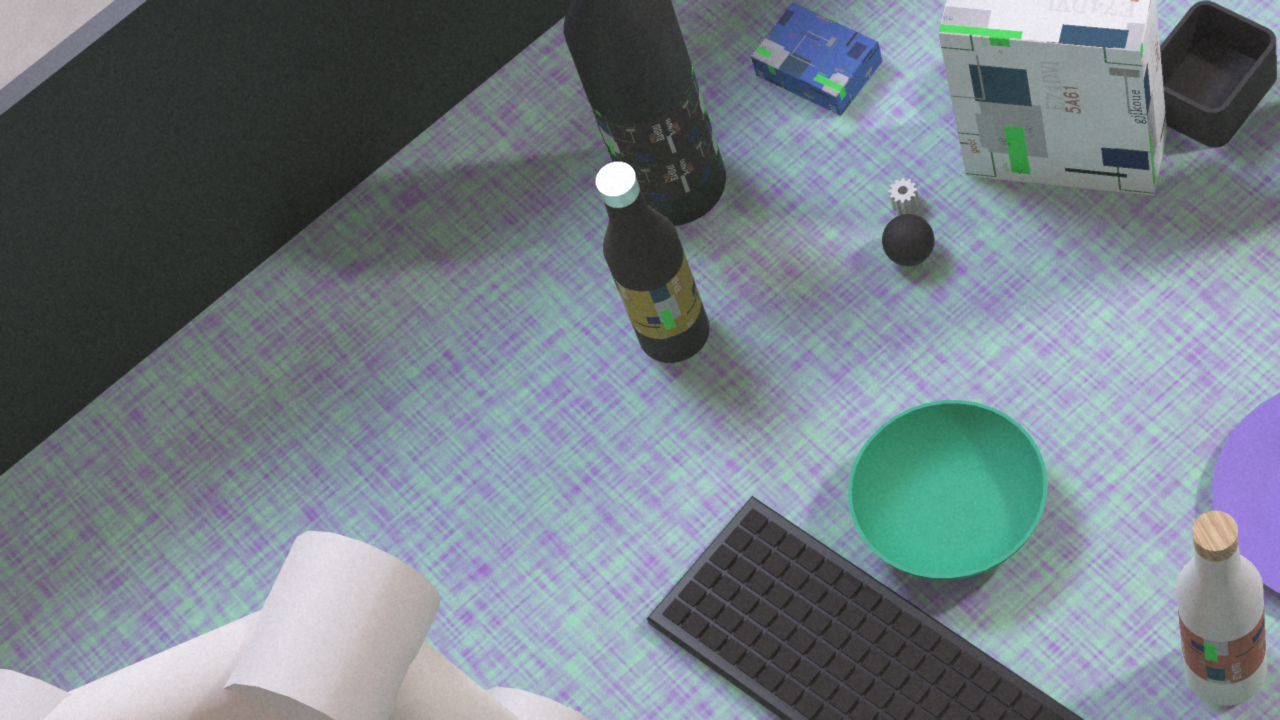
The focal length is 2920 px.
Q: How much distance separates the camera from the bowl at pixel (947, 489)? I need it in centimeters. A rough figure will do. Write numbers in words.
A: two hundred twenty-seven centimetres
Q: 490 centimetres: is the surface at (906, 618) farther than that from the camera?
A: nope
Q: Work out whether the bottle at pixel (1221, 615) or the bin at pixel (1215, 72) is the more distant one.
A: the bin
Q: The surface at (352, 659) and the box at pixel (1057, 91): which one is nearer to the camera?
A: the surface at (352, 659)
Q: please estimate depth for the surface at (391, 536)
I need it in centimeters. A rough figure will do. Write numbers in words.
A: two hundred thirty-six centimetres
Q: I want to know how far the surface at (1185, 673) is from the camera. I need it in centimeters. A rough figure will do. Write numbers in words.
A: two hundred fifteen centimetres
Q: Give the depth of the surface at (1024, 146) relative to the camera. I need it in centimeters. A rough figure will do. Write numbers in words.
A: two hundred thirty-six centimetres
